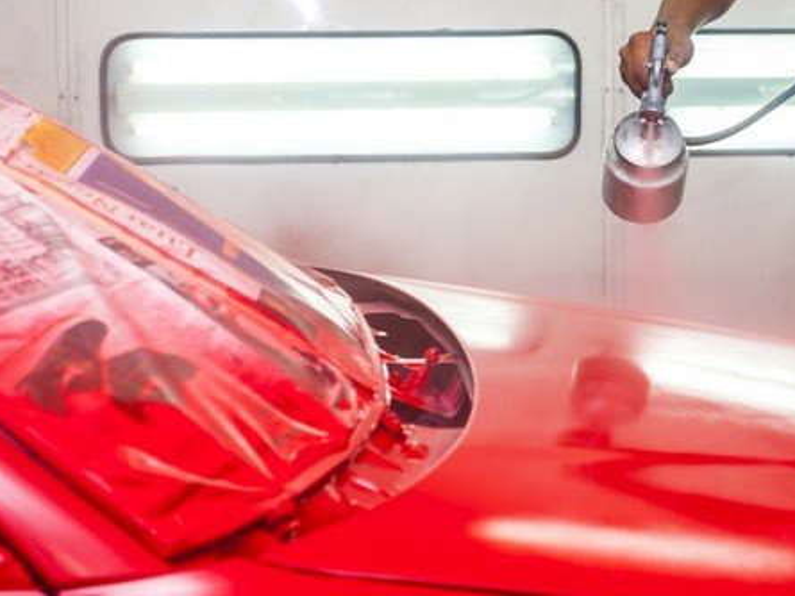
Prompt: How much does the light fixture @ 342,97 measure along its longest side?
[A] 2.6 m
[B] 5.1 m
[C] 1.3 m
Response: C

